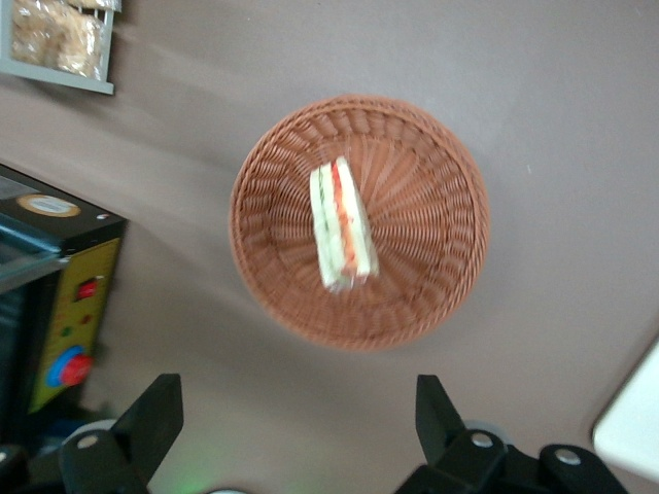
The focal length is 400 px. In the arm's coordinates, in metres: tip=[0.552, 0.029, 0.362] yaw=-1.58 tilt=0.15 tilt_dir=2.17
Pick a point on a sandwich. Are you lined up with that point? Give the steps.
Sandwich: pixel (340, 225)
Spot straight below the gripper: (348, 244)
Gap right in the image ≈ -0.010 m
Gap up in the image ≈ 0.015 m
Image right, in the arm's axes = (cos(yaw), sin(yaw)) = (cos(-1.58), sin(-1.58)) = (-0.009, -1.000)
Image up, in the arm's axes = (-sin(yaw), cos(yaw)) = (1.000, -0.009)
Move = gap right * image right + gap up * image up = -0.010 * (-0.009, -1.000) + 0.015 * (1.000, -0.009) = (0.015, 0.010) m
New position = tip + move = (0.552, 0.029) + (0.015, 0.010) = (0.567, 0.039) m
Length of the move = sqrt(0.015^2 + 0.010^2) = 0.018 m
Lined up (within 0.02 m)? 0.018 < 0.02, so yes
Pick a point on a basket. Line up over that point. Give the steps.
Basket: pixel (431, 268)
Spot straight below the gripper: (348, 244)
Gap right in the image ≈ 0.095 m
Gap up in the image ≈ -0.050 m
Image right, in the arm's axes = (cos(yaw), sin(yaw)) = (cos(-1.58), sin(-1.58)) = (-0.009, -1.000)
Image up, in the arm's axes = (-sin(yaw), cos(yaw)) = (1.000, -0.009)
Move = gap right * image right + gap up * image up = 0.095 * (-0.009, -1.000) + (-0.050) * (1.000, -0.009) = (-0.051, -0.095) m
New position = tip + move = (0.552, 0.029) + (-0.051, -0.095) = (0.501, -0.066) m
Length of the move = sqrt((-0.051)^2 + (-0.095)^2) = 0.108 m
Lined up to begin with (within 0.02 m)? 0.108 >= 0.02, so no
